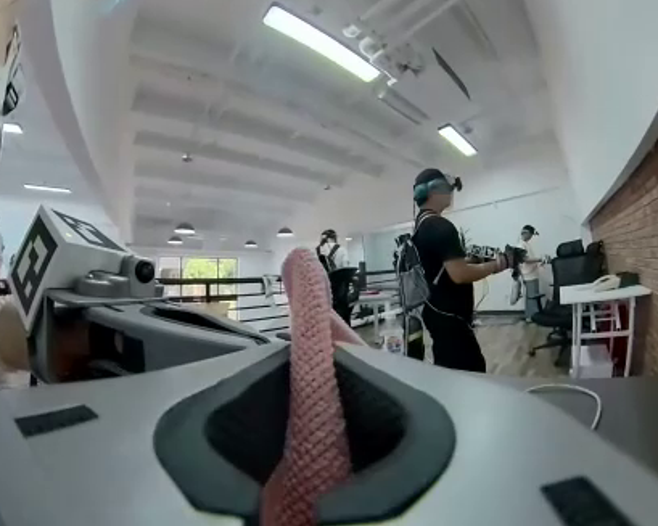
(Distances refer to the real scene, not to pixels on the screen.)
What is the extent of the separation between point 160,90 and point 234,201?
10.559 ft

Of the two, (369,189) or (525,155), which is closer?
(525,155)

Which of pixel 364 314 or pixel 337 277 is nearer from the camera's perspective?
pixel 337 277

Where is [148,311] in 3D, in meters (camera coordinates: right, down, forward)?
(-0.110, 0.034, 0.129)

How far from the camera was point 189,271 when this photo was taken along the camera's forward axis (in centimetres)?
512.2

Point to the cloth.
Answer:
(311, 457)

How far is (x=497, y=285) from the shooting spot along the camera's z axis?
429.5cm

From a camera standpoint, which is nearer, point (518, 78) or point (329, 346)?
point (329, 346)

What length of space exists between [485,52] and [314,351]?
3.36m

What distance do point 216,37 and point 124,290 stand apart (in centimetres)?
281.2

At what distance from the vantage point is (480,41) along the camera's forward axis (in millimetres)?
1671

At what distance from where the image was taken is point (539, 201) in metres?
3.57

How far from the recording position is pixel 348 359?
0.09m

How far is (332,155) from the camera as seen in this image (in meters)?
4.65

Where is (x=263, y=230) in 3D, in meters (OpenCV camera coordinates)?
(-1.596, -0.757, 5.683)

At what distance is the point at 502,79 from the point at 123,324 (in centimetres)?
390.0

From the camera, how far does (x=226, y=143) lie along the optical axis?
12.542 feet

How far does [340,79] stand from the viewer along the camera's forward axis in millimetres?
2524
